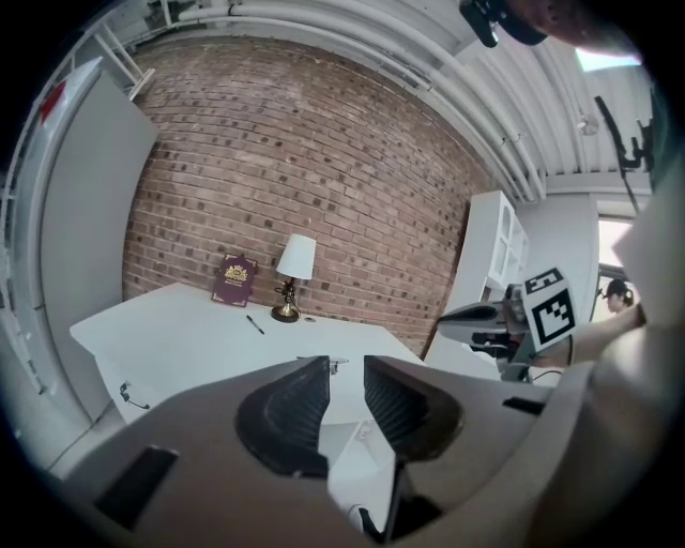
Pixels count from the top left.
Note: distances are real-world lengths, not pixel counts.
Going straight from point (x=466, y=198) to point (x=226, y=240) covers 1.732 m.
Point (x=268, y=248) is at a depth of 0.746 m.
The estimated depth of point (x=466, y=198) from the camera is 1.102 m.
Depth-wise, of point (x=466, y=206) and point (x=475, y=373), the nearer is point (x=475, y=373).
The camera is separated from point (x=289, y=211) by 0.746 m.
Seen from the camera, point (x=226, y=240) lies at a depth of 0.675 m.
